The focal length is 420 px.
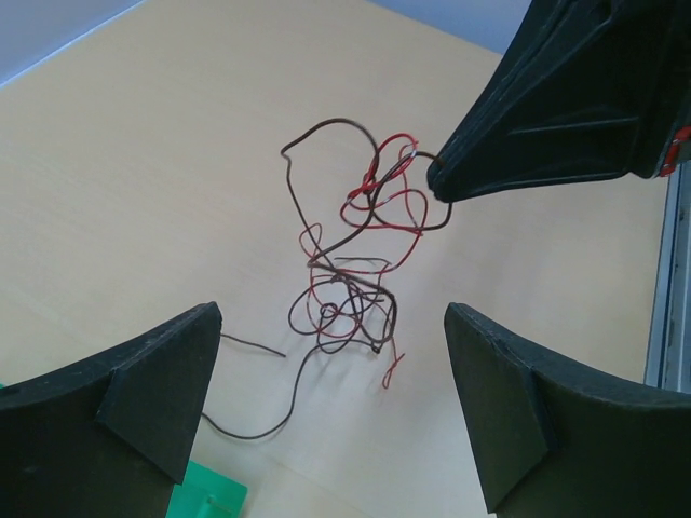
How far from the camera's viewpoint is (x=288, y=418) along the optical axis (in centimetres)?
31.3

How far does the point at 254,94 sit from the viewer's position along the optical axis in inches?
19.40

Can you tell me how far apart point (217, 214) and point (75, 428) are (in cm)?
34.6

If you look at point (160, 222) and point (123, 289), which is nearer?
point (123, 289)

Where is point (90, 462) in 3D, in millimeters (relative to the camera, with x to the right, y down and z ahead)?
(-47, 36, 76)

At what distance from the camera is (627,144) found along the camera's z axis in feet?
0.55

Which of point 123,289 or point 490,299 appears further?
point 490,299

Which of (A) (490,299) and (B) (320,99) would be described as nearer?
(A) (490,299)

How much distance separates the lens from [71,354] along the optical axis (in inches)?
12.53

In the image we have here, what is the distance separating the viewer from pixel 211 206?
404 millimetres

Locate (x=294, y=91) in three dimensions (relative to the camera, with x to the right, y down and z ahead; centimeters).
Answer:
(-6.5, -20.8, 50.4)

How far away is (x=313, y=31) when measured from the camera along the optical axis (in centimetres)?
57.0

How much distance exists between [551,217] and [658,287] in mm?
121

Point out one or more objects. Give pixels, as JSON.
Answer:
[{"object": "cables", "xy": [350, 259]}]

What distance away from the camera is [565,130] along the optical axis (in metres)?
0.16

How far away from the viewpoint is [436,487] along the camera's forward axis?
299mm

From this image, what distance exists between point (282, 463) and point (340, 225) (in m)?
0.22

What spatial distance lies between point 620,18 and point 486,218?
1.007 ft
